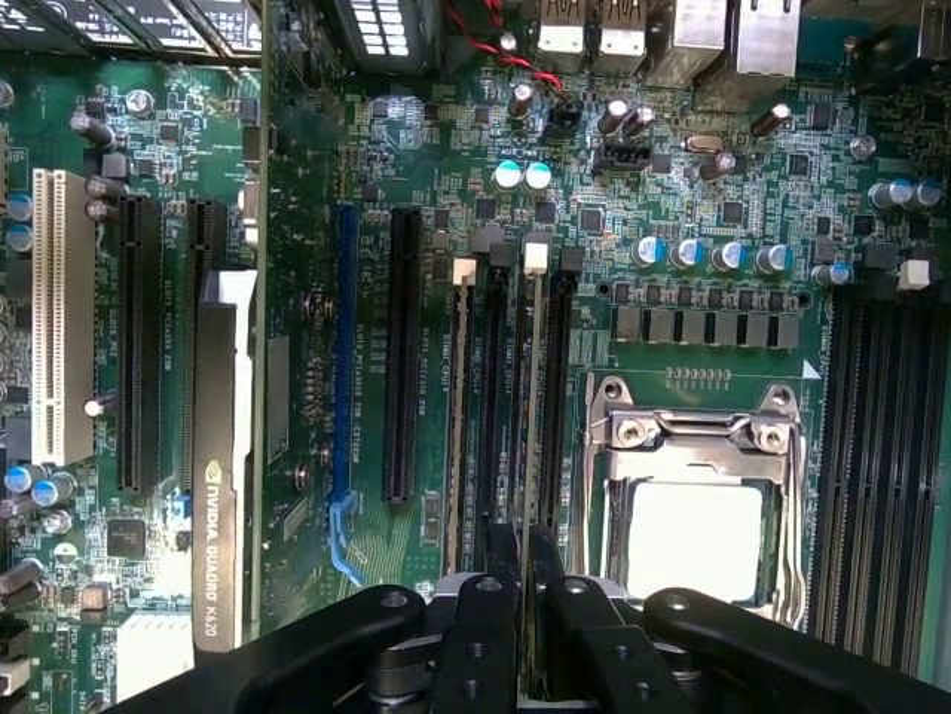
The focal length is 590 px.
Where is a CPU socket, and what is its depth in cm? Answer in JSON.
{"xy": [691, 521], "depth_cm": 18.6}
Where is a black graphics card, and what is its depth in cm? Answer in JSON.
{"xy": [225, 463], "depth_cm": 11.7}
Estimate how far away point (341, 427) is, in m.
0.183
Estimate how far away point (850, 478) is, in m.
0.194
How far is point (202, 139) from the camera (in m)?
0.180
